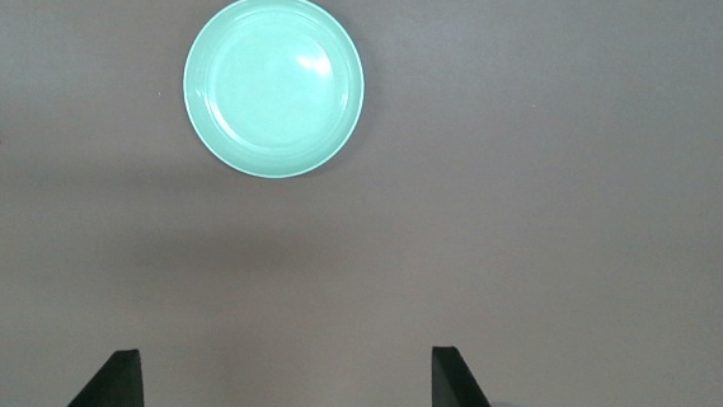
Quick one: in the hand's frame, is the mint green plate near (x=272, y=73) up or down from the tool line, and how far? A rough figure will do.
Go 13 cm up.
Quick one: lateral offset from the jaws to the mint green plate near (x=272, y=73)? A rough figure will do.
4 cm to the left or so.
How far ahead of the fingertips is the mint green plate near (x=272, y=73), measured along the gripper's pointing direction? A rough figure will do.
41 cm or so.
